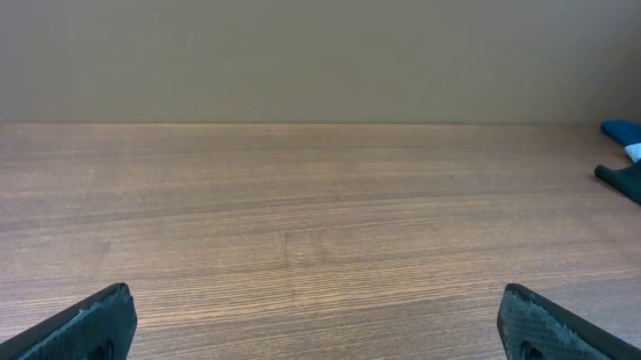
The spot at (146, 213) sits 39.5 cm from the camera.
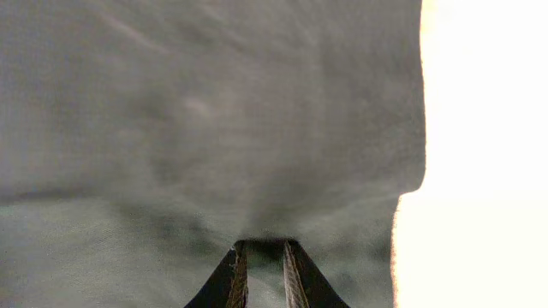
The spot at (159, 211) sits 9.6 cm from the camera.
